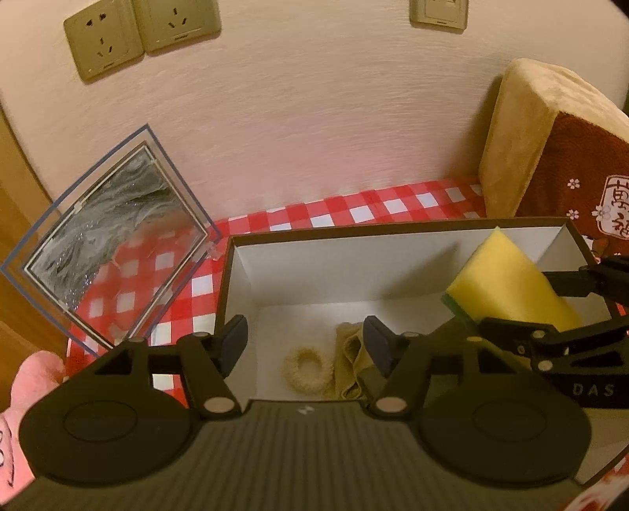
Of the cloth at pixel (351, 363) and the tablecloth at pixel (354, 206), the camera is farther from the tablecloth.
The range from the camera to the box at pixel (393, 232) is 22.7 centimeters.
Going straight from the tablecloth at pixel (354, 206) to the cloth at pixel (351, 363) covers 22.7 centimeters.
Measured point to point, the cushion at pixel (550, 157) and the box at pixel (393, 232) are 17.6 centimeters apart.
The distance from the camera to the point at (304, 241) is 23.3 centimeters.
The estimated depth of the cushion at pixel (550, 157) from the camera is 19.1 centimeters.
